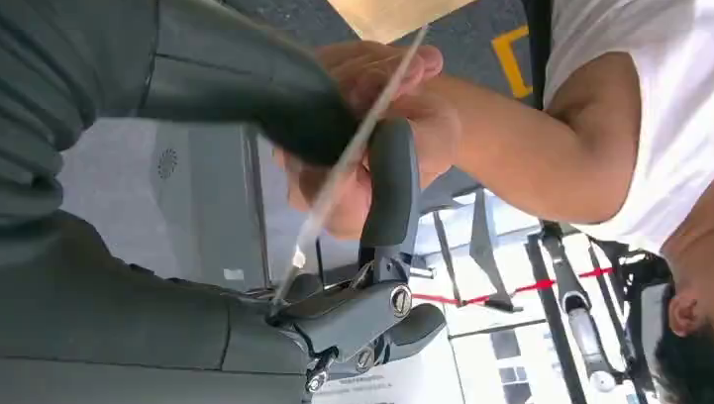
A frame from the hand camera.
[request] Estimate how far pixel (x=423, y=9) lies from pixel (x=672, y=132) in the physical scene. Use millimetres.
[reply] In the real scene, pixel (x=672, y=132) and pixel (x=423, y=9) are separated by 327 mm, point to point.
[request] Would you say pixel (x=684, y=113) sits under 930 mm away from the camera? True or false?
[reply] True.
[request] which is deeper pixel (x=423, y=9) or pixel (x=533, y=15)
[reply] Depth comparison of pixel (x=423, y=9) and pixel (x=533, y=15): the farther is pixel (x=533, y=15).
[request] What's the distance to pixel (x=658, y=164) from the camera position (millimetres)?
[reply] Pixel (x=658, y=164) is at a depth of 508 mm.
